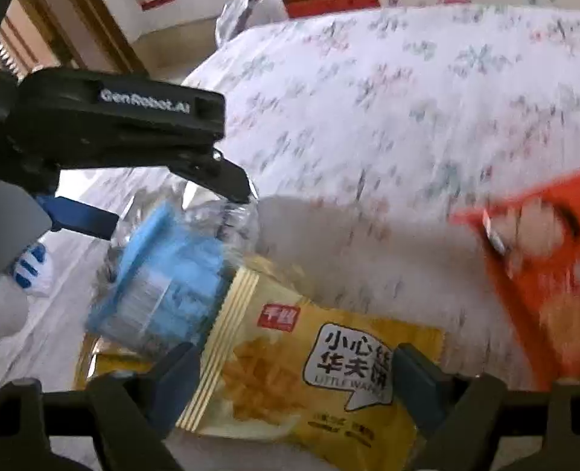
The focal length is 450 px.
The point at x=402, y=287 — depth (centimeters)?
18.5 cm from the camera.

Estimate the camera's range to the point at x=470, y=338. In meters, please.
It's roughly 0.159 m from the lens.

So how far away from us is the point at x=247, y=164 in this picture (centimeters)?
About 28.3 cm from the camera.

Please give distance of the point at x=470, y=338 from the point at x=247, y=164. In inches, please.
Roughly 7.0 in in a straight line.

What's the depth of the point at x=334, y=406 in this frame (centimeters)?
12.4 cm or so.

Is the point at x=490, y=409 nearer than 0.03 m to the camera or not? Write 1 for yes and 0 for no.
0

